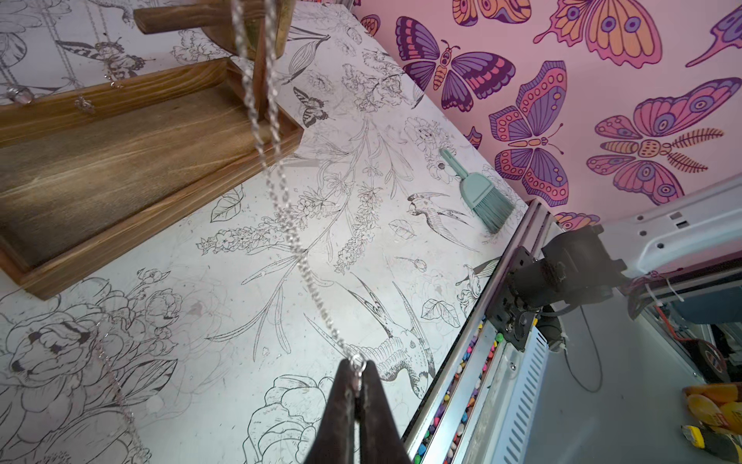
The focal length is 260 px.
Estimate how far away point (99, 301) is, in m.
0.222
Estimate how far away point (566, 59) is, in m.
0.514
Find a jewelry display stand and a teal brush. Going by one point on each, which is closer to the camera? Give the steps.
Jewelry display stand: at (104, 176), depth ≈ 26.6 cm
Teal brush: at (483, 197), depth ≈ 53.6 cm
Depths: 26.6 < 53.6
Closer: jewelry display stand
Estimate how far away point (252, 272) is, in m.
0.286
